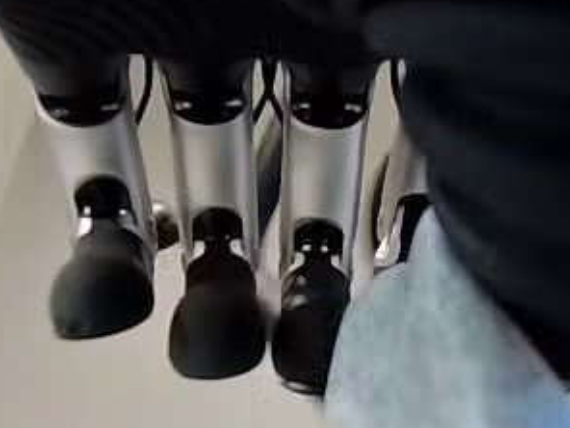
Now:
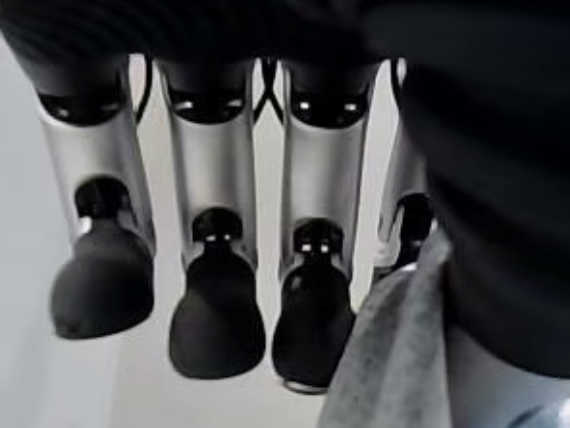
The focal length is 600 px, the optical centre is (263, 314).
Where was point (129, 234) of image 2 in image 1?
on the gripper
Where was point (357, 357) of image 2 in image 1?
moved
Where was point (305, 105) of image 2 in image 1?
on the gripper
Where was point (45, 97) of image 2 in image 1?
on the gripper
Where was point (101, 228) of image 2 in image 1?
on the gripper
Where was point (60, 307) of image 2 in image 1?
on the gripper
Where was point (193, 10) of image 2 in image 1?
on the gripper
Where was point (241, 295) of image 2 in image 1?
on the gripper
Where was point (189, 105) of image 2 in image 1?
on the gripper
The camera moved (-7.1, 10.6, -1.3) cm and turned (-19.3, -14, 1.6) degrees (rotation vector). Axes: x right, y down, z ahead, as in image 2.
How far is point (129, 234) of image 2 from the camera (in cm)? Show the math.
In image 1: it moves with the camera, so can't triangulate
Depth ≈ 13.5 cm
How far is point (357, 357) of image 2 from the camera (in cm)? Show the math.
In image 1: it moved, so can't triangulate
Depth ≈ 10.4 cm
